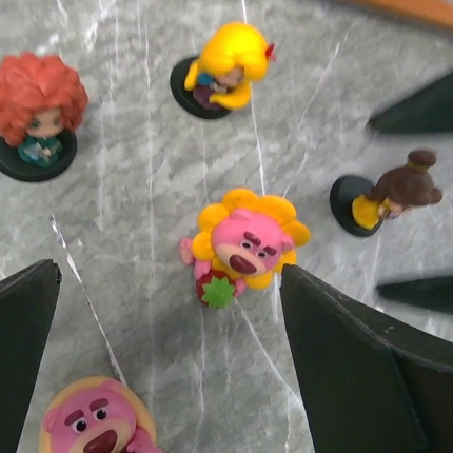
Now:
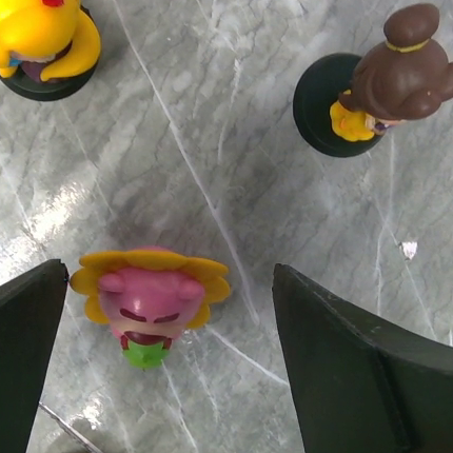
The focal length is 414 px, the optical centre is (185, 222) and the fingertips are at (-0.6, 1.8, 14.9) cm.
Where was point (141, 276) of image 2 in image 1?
[262, 217]
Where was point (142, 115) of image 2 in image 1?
[246, 153]
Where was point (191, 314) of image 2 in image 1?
[276, 261]
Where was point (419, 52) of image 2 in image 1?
[423, 173]
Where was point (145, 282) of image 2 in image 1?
[265, 221]
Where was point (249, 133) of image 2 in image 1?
[302, 194]
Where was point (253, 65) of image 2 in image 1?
[314, 159]
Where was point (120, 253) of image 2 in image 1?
[253, 199]
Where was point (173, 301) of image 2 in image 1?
[278, 240]
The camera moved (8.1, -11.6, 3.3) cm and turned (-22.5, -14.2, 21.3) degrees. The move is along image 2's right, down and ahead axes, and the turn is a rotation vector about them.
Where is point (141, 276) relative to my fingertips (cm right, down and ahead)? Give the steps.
In image 1: (262, 217)
Lens distortion: small
Without the rotation = (262, 217) rotated by (22.5, 14.2, -21.3) degrees = (347, -17)
Disparity in y = -17 - 276 = -293 px
Pixels from centre = -17 - 222 = -239 px
Depth = (focal length * move down - pixels from centre * move ahead) / disparity = (414 * (-11.6) - (-239) * 3.3) / (-293) = (-4802.4 - (-788.7)) / (-293) = -4013.7 / (-293) = 13.7 cm
Right of the camera = (x - centre x) * depth / focal length = (141 - 185) * 13.7 / 414 = -1.5 cm
Down from the camera = (y - centre y) * depth / focal length = (276 - 222) * 13.7 / 414 = 1.8 cm
Offset = (right, down, depth) - fingertips = (-1.5, 1.8, 13.7) - (-0.6, 1.8, 14.9) = (-0.9, 0.0, -1.2) cm
Between the fingers? yes
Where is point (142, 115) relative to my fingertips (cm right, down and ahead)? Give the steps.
In image 1: (246, 153)
Lens distortion: small
Without the rotation = (246, 153) rotated by (22.5, 14.2, -21.3) degrees = (304, -91)
Disparity in y = -91 - 115 = -206 px
Pixels from centre = -91 - 222 = -313 px
Depth = (focal length * move down - pixels from centre * move ahead) / disparity = (414 * (-11.6) - (-313) * 3.3) / (-206) = (-4802.4 - (-1032.9)) / (-206) = -3769.5 / (-206) = 18.3 cm
Right of the camera = (x - centre x) * depth / focal length = (142 - 185) * 18.3 / 414 = -1.9 cm
Down from the camera = (y - centre y) * depth / focal length = (115 - 222) * 18.3 / 414 = -4.7 cm
Offset = (right, down, depth) - fingertips = (-1.9, -4.7, 18.3) - (-0.6, 1.8, 14.9) = (-1.3, -6.5, 3.4) cm
Between the fingers? no
